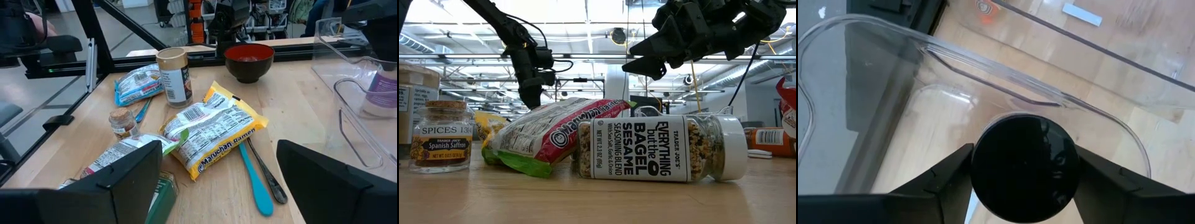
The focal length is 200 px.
Does the hand's line of travel pass the ramen packs at pixel column 214, row 133 at a distance of 50 millimeters or less?
No.

Can you tell me the distance from the gripper's fingers to the pale purple label at pixel column 378, row 93?
Approximately 338 millimeters.

How far does the hand need to go straight ahead to be even with the ramen packs at pixel column 214, row 133?
Approximately 163 millimeters.

